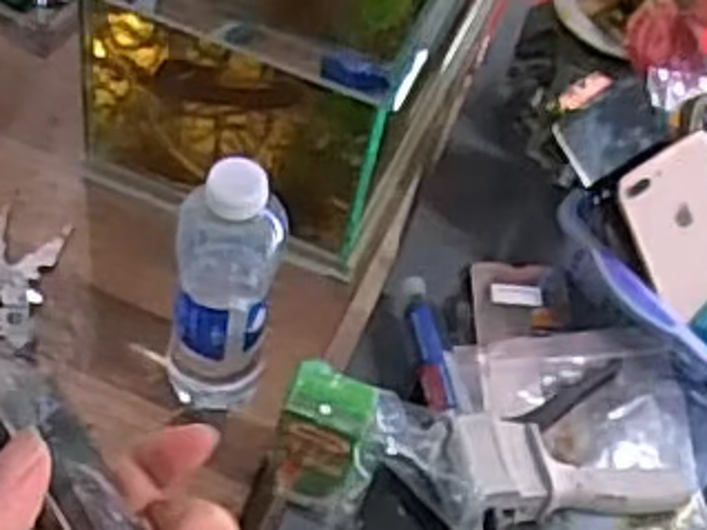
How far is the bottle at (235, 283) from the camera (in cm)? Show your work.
Edge pixels: (243, 156), (211, 411)
Real size: about 15.0 cm
Size in pixels = sqrt((243 - 211)^2 + (411 - 156)^2) = 257 px
Focal length: about 1240 px
Distance = focal length * real size / size in pixels = 1240 * 15.0 / 257 = 72.4 cm
